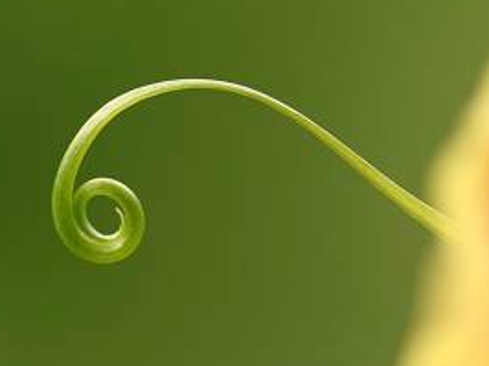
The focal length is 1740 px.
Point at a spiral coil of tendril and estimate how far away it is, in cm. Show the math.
Position in the image: (129, 205)
Edge pixels: (52, 186), (434, 208)
Span in pixels = √((434 - 52)² + (208 - 186)²) = 383 px
Real span ≈ 2.5 cm
Distance from the camera = focal length · real span / span in pixels = 1740 · 2.5 / 383 = 11.4 cm
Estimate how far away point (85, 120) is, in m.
0.114
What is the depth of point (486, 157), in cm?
11.4
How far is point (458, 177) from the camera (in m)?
0.113
